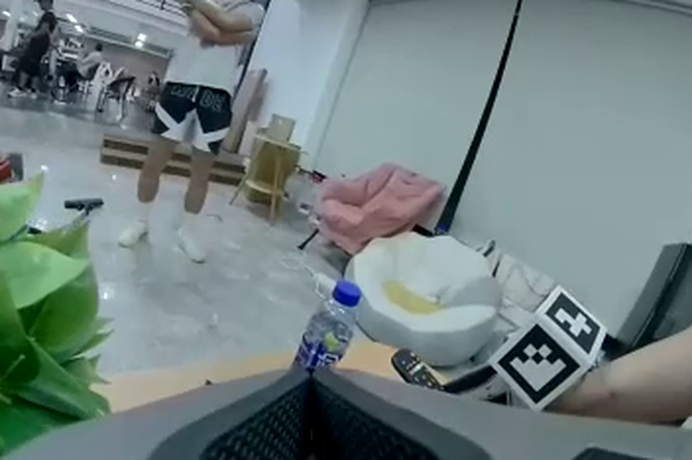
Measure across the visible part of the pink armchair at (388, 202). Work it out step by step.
Physical span ≈ 94.8 cm
Edges: (319, 222), (442, 188)
Span in pixels = √((442 - 319)² + (222 - 188)²) = 128 px
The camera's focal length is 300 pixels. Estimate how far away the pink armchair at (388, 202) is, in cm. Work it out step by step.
Distance from the camera = focal length · physical span / span in pixels = 300 · 94.8 / 128 = 222.2 cm
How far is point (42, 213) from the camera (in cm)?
143.3
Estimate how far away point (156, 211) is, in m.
2.06
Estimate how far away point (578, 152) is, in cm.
147.1
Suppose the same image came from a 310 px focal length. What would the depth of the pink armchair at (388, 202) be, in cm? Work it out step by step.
Distance from the camera = focal length · physical span / span in pixels = 310 · 94.8 / 128 = 229.6 cm
